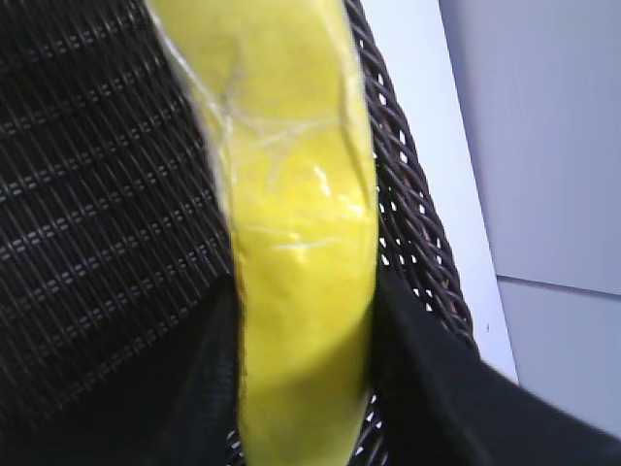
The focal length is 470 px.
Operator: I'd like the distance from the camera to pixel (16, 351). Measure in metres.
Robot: 0.237 metres.
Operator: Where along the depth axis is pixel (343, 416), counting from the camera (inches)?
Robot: 4.3 inches.
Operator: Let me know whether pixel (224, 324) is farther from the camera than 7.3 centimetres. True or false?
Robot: True.
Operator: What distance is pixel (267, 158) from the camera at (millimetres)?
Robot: 90 millimetres.
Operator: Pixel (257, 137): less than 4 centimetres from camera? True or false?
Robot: False.
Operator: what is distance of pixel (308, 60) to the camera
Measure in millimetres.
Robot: 88 millimetres.
